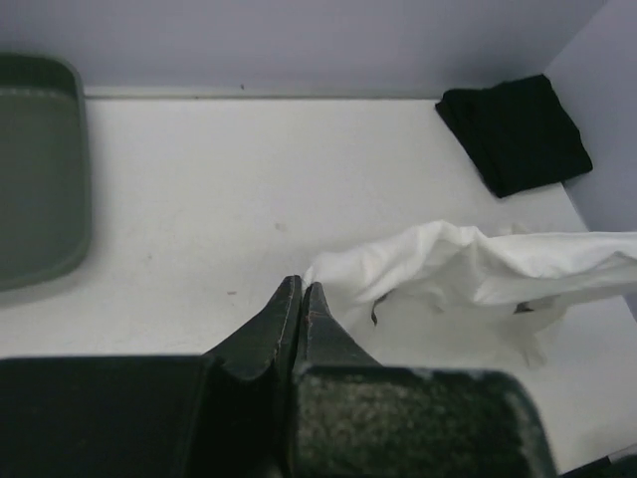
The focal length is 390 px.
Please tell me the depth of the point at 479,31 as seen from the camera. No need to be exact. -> About 72 cm
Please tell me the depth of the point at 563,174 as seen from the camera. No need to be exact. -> About 77 cm
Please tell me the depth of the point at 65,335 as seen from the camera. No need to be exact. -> About 48 cm
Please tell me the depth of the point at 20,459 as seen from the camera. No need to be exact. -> About 3 cm
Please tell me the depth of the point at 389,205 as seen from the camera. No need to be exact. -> About 68 cm
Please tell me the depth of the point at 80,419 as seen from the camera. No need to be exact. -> About 3 cm
